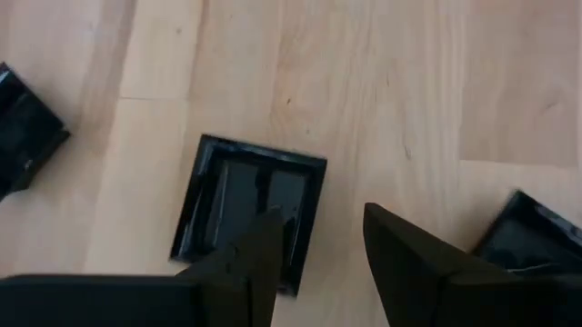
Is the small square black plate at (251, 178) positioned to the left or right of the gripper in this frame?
I'd say left.
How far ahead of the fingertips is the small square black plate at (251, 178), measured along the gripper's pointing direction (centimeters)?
3.7cm in the pointing direction.
